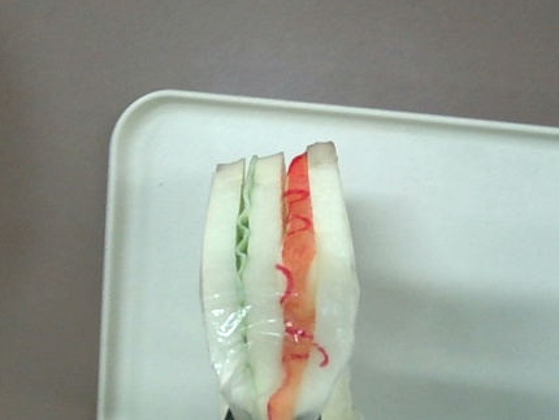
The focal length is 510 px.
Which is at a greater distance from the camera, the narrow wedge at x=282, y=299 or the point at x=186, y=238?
the point at x=186, y=238
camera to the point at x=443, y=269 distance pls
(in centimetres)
27.2 cm
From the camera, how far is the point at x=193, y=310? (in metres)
0.300 m
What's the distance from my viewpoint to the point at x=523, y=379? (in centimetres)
26.6 cm
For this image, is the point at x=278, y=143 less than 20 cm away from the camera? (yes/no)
no
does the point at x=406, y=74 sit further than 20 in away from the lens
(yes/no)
no
